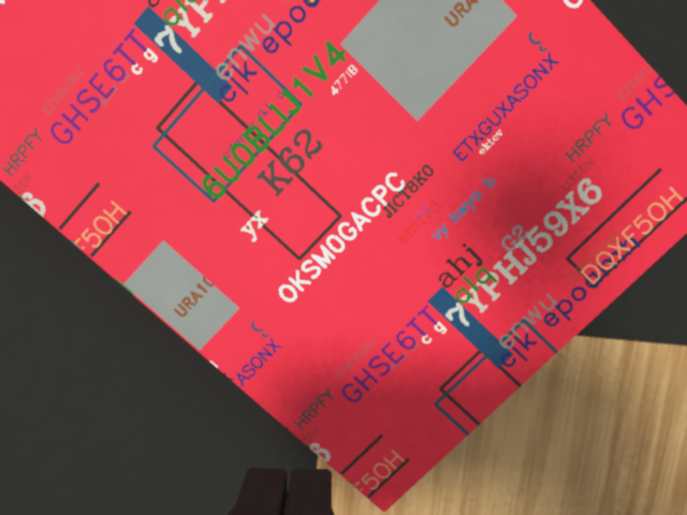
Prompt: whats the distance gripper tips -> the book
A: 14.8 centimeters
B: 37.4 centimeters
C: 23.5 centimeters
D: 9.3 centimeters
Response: D

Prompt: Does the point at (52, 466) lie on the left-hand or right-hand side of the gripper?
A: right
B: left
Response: B

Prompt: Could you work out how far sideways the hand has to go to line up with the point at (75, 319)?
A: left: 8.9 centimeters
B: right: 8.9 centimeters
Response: A

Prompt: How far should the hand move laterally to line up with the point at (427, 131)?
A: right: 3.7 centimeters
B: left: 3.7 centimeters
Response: A

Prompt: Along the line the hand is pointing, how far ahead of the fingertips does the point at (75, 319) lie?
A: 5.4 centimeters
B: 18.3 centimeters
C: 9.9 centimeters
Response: C

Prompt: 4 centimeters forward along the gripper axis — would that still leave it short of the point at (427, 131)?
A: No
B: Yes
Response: B

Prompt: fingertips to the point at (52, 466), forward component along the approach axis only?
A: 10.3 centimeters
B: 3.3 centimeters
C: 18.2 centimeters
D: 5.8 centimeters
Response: A

